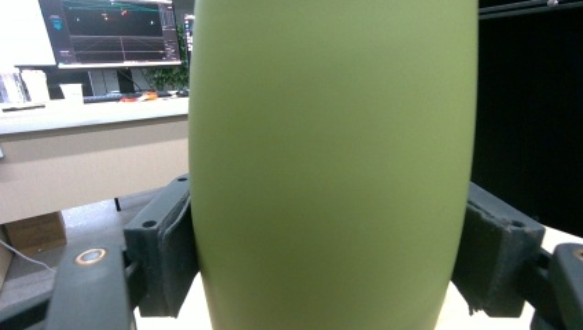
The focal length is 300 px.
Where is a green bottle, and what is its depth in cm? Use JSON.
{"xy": [330, 171], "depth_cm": 5.4}
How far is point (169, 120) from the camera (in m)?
1.389
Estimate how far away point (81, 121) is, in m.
1.174
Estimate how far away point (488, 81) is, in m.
1.053
